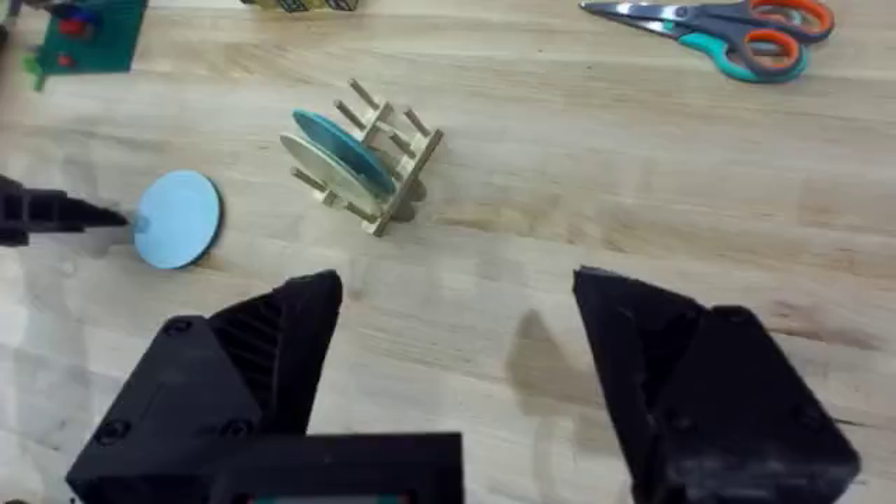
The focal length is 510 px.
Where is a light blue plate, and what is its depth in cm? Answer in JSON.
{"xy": [178, 217], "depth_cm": 58.5}
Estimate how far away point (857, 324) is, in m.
0.40
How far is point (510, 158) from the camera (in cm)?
50.1
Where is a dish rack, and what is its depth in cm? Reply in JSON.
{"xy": [408, 151], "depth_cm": 50.9}
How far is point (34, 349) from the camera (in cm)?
60.3
